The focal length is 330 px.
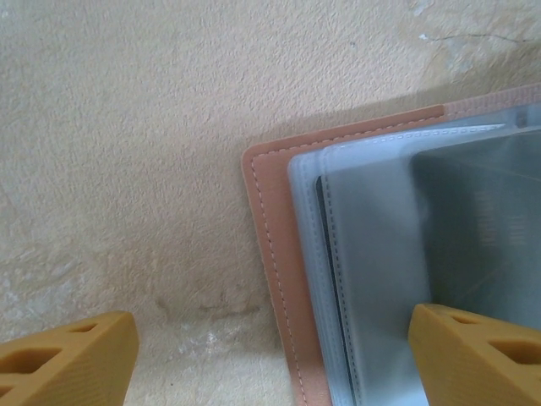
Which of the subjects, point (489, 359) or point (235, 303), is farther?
point (235, 303)

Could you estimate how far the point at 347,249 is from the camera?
0.296ft

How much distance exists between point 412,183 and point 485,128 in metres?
0.032

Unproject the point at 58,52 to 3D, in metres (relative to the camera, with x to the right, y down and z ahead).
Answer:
(-0.057, -0.041, 0.089)

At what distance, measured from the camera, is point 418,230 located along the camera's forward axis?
0.090 m

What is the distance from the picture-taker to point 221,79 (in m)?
0.092

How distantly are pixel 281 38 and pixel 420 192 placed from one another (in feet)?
0.187

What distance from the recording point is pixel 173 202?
9.6 centimetres

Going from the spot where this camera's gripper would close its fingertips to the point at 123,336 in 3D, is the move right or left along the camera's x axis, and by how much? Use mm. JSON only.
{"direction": "left", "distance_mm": 39}

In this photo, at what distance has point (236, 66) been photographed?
9.2 centimetres

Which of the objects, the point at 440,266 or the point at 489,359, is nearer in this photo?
the point at 489,359

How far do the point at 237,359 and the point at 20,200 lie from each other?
80mm

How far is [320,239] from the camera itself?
0.091 meters

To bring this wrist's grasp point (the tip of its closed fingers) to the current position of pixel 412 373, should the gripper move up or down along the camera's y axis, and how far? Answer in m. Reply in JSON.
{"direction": "down", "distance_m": 0.018}

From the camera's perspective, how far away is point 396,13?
0.092m

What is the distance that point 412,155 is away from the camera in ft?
0.284

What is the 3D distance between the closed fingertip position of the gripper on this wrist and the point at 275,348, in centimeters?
1.6

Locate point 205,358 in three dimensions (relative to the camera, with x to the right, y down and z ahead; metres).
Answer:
(-0.019, 0.050, 0.103)

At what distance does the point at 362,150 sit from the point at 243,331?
65 millimetres

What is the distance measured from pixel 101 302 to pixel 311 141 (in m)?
0.079

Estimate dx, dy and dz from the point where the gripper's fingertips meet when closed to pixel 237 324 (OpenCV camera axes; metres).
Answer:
(-0.010, 0.004, 0.009)

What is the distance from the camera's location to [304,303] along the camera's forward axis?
0.099 metres

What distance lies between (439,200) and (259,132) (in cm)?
5.3

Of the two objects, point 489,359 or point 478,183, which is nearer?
point 489,359

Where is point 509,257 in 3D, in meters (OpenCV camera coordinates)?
(0.068, 0.016, 0.091)
